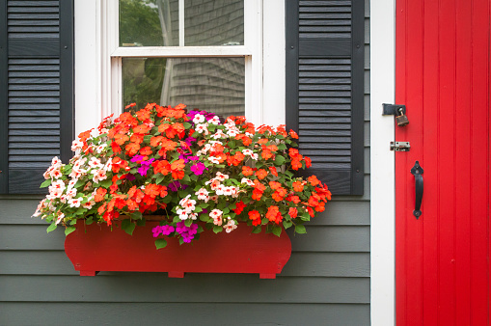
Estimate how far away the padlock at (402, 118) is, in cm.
168.3
